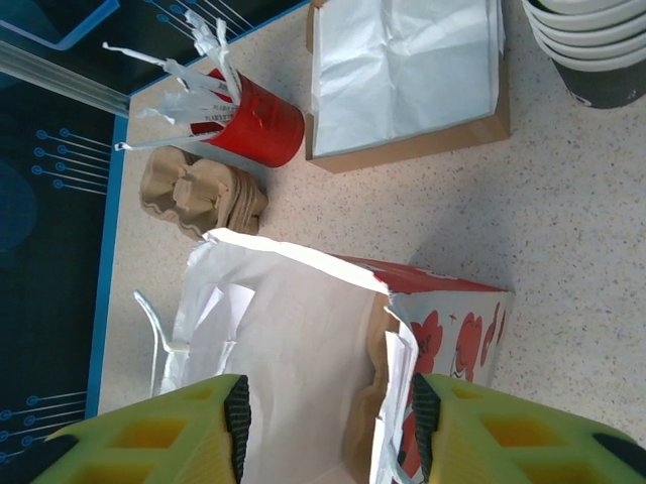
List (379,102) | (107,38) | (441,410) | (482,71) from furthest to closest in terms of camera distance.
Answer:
(107,38), (379,102), (482,71), (441,410)

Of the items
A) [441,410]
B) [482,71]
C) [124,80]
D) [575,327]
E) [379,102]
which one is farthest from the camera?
[124,80]

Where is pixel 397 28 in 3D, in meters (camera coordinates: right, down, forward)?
(0.076, -0.229, 0.413)

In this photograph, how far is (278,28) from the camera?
59.2 centimetres

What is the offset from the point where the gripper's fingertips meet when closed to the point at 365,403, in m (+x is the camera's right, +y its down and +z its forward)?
(0.039, 0.118, 0.288)

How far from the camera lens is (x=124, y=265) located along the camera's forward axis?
2.550ft

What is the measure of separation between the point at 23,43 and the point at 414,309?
35.33 inches

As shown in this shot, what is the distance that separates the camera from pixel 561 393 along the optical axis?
0.325m

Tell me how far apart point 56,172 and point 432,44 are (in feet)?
2.547

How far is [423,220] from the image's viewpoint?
0.417 m

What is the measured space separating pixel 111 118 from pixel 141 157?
19.9cm

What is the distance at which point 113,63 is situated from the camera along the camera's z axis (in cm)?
76.8

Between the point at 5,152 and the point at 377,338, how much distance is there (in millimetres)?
786

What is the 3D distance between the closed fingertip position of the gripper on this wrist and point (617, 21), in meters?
0.248

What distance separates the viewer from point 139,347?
0.709 meters

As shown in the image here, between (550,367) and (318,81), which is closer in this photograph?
(550,367)

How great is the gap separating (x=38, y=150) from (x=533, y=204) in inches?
34.66

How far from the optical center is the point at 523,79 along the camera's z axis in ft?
1.227

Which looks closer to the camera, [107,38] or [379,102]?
[379,102]

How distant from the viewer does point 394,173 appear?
0.445 metres

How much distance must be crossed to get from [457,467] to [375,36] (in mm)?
445

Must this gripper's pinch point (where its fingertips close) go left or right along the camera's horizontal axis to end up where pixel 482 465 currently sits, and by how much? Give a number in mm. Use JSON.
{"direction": "right", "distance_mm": 21}

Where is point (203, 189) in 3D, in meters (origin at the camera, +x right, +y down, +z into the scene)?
(-0.167, -0.079, 0.545)

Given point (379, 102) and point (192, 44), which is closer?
point (379, 102)

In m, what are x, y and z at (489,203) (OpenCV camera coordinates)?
(0.158, -0.041, 0.379)

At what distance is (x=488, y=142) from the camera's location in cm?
38.5

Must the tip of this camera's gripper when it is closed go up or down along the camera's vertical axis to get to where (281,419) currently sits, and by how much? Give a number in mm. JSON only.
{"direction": "down", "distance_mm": 95}
